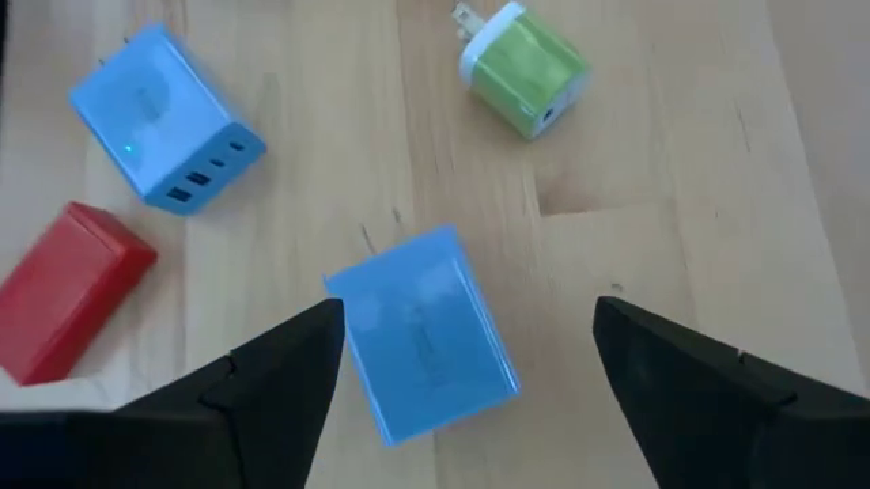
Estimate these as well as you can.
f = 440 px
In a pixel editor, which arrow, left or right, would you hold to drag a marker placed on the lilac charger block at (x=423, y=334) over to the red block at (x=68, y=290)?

Left.

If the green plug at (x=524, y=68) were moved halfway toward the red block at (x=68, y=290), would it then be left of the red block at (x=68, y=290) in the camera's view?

No.

